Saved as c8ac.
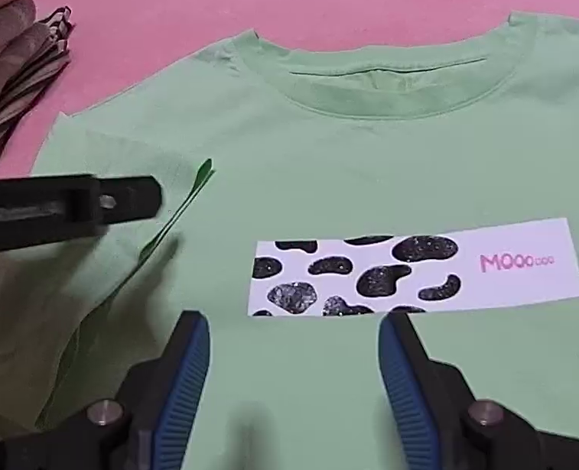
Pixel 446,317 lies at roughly 17.4 centimetres from the camera.
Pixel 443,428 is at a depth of 7.7 centimetres.
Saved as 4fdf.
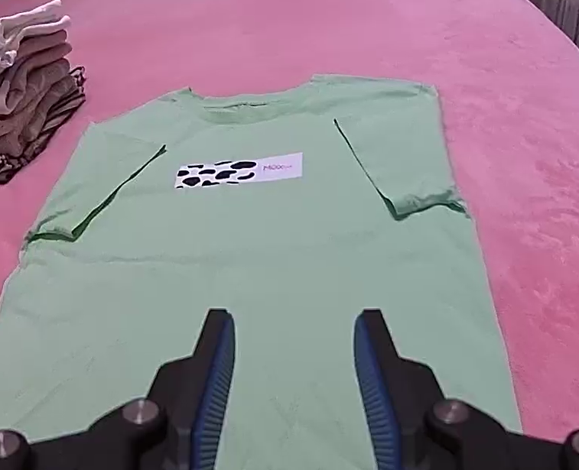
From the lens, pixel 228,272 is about 40.8 centimetres away.
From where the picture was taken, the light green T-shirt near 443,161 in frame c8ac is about 21.5 centimetres away.
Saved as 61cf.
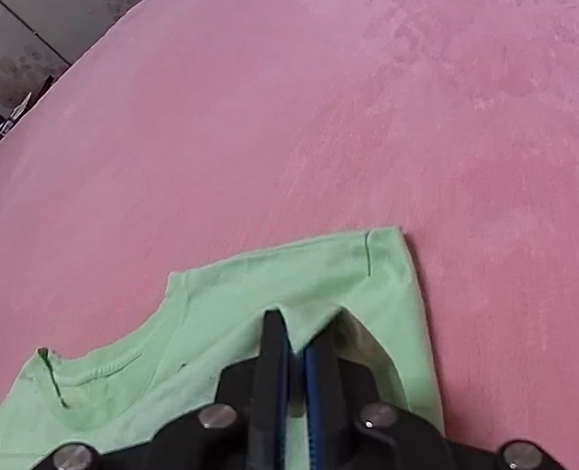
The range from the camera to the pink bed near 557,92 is 19.1 centimetres.
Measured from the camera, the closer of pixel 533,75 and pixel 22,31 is pixel 533,75.
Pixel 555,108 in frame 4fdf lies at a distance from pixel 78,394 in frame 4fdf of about 58.5 centimetres.
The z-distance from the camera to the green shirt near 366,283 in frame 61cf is 20.8 centimetres.
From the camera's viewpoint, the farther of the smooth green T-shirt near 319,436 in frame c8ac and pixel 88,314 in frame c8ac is pixel 88,314 in frame c8ac.
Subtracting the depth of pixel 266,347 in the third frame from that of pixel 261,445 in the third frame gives -2.8 centimetres.
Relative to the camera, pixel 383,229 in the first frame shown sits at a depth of 20.3 centimetres.
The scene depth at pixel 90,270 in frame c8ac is 22.3 centimetres.
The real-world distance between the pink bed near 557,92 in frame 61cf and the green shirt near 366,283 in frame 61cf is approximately 13.1 centimetres.
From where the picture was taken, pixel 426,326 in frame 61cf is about 17.9 centimetres away.
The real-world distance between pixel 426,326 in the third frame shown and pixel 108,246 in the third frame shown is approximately 32.8 centimetres.
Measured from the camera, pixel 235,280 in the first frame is 20.5 centimetres away.
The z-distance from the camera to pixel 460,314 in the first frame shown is 17.3 centimetres.
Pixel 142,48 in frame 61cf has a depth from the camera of 76.9 centimetres.
